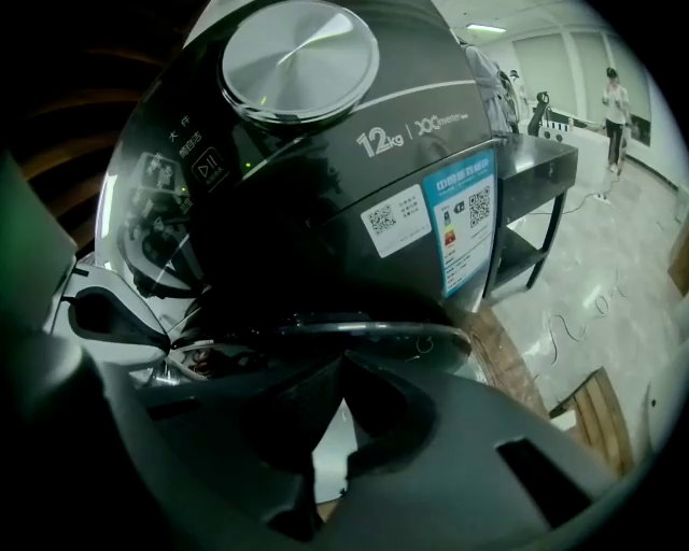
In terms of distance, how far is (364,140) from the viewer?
0.207ft

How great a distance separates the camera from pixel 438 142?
66 millimetres

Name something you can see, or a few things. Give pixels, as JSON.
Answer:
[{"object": "glossy pale marbled floor", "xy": [587, 290]}, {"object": "dark metal table", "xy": [536, 161]}]

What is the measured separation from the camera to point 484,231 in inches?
4.20

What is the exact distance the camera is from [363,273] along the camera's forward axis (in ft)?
0.392

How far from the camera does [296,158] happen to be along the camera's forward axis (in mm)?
63

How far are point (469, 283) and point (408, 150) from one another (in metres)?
0.138

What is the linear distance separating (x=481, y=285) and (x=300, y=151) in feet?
0.683

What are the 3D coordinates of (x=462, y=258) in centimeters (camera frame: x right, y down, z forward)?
(9.8, -1.2, 11.5)

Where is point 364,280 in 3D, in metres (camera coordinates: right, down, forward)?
(0.016, 0.005, 0.122)

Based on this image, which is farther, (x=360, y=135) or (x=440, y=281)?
(x=440, y=281)

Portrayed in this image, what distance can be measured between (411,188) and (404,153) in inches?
0.76

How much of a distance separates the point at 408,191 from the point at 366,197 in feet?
0.080

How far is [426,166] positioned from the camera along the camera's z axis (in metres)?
0.073

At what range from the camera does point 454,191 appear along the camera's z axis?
0.083 m

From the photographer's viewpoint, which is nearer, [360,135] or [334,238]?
[360,135]

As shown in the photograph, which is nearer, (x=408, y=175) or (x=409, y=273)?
(x=408, y=175)

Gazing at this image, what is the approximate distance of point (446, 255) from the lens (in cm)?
10.9
